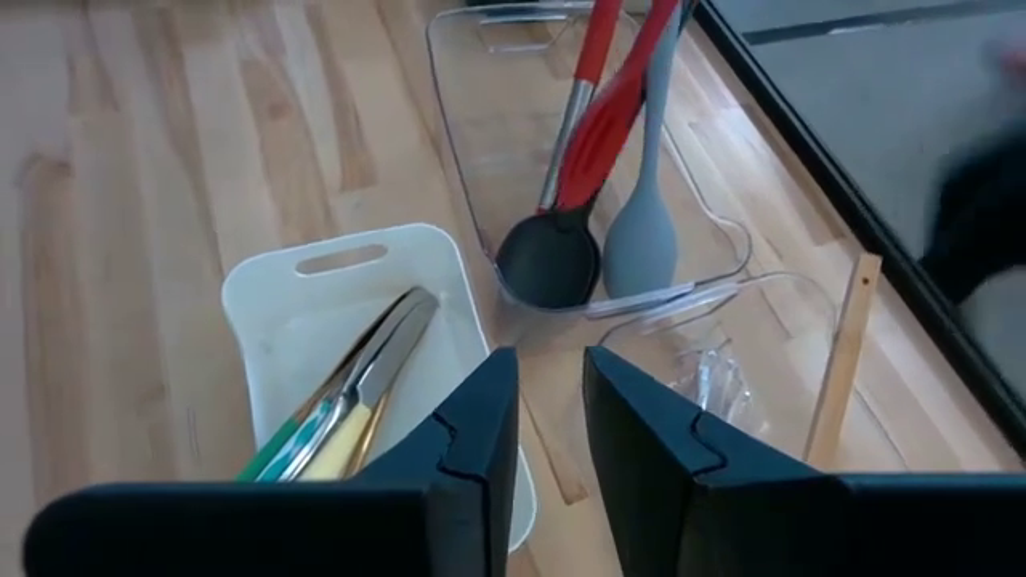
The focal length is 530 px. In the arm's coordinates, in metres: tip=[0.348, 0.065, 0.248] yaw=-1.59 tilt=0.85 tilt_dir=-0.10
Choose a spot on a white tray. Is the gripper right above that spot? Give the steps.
White tray: at (300, 314)
Where the gripper would land: (490, 499)
Gap right in the image ≈ -0.134 m
Gap up in the image ≈ 0.113 m
Image right, in the arm's axes = (cos(yaw), sin(yaw)) = (cos(-1.59), sin(-1.59)) = (-0.019, -1.000)
Image up, in the arm's axes = (-sin(yaw), cos(yaw)) = (1.000, -0.019)
Move = gap right × image right + gap up × image up = -0.134 × (-0.019, -1.000) + 0.113 × (1.000, -0.019) = (0.116, 0.132) m
Goal = tip + move = (0.348, 0.065) + (0.116, 0.132) = (0.464, 0.197) m
Distance to move = √(0.116² + 0.132²) = 0.176 m
Lined up (within 0.02 m)? 0.176 ≥ 0.02, so no
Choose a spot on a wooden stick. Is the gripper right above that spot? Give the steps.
Wooden stick: at (842, 363)
Where the gripper would land: (490, 499)
Gap right in the image ≈ 0.208 m
Gap up in the image ≈ 0.070 m
Image right, in the arm's axes = (cos(yaw), sin(yaw)) = (cos(-1.59), sin(-1.59)) = (-0.019, -1.000)
Image up, in the arm's axes = (-sin(yaw), cos(yaw)) = (1.000, -0.019)
Move = gap right × image right + gap up × image up = 0.208 × (-0.019, -1.000) + 0.070 × (1.000, -0.019) = (0.066, -0.209) m
Goal = tip + move = (0.348, 0.065) + (0.066, -0.209) = (0.414, -0.144) m
Distance to move = √(0.066² + (-0.209)²) = 0.219 m
Lined up (within 0.02 m)? 0.219 ≥ 0.02, so no
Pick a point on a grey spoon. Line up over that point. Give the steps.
Grey spoon: at (638, 255)
Where the gripper would land: (490, 499)
Gap right in the image ≈ 0.107 m
Gap up in the image ≈ 0.169 m
Image right, in the arm's axes = (cos(yaw), sin(yaw)) = (cos(-1.59), sin(-1.59)) = (-0.019, -1.000)
Image up, in the arm's axes = (-sin(yaw), cos(yaw)) = (1.000, -0.019)
Move = gap right × image right + gap up × image up = 0.107 × (-0.019, -1.000) + 0.169 × (1.000, -0.019) = (0.167, -0.110) m
Goal = tip + move = (0.348, 0.065) + (0.167, -0.110) = (0.515, -0.045) m
Distance to move = √(0.167² + (-0.110)²) = 0.200 m
Lined up before the move (within 0.02 m)? 0.200 ≥ 0.02, so no
